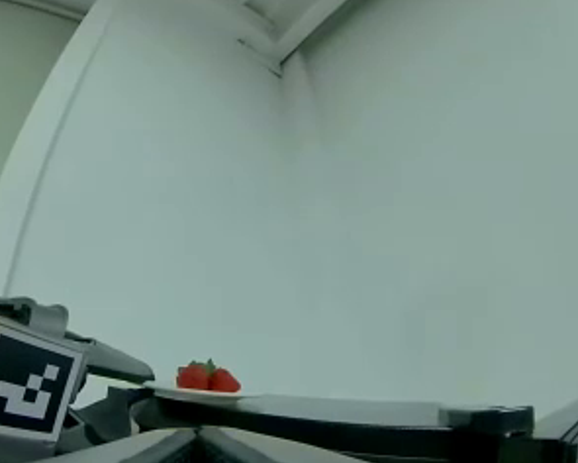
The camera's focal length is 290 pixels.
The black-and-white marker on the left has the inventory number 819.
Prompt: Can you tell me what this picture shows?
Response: Some red strawberries with green leaves sit on a pale, flat surface in front of plain light walls, with gripper parts and a black-and-white marker along the bottom edge.

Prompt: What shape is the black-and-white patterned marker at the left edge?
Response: It looks roughly square, tilted and partly cut off by the edge of the picture.

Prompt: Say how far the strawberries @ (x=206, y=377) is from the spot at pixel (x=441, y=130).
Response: about 109.0 cm

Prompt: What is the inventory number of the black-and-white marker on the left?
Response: Its inventory number is 819.

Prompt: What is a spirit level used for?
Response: It is used to check whether a surface is perfectly horizontal or vertical.

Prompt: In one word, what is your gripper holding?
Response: Nothing

